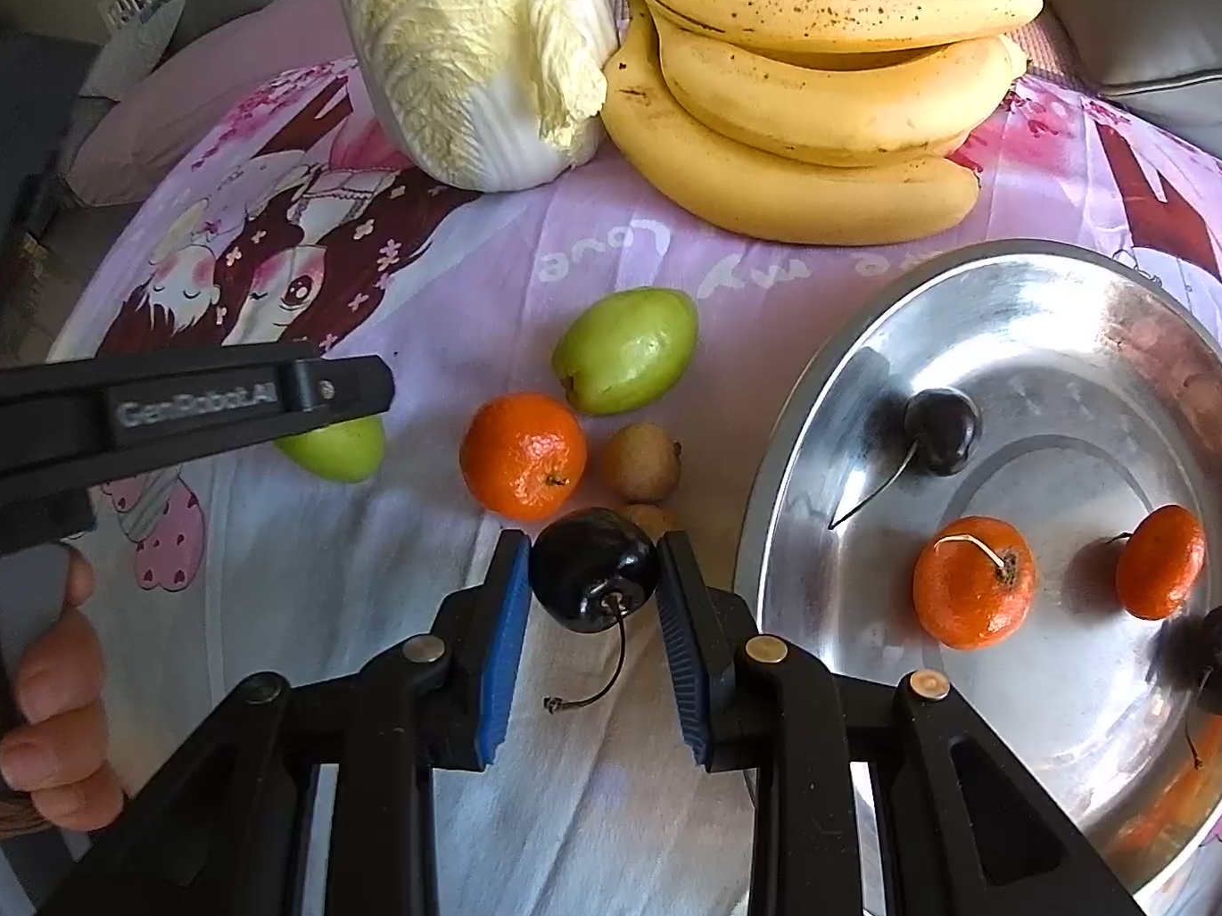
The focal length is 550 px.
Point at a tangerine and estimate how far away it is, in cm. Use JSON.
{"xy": [524, 447], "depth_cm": 15.7}
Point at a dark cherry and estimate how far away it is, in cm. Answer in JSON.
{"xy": [589, 555], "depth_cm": 10.9}
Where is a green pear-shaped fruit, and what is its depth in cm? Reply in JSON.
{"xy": [633, 342], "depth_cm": 16.3}
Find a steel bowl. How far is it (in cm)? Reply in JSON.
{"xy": [1030, 350], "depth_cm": 14.9}
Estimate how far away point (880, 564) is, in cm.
14.1
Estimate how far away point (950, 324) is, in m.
0.15
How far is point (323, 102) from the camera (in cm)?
37.2
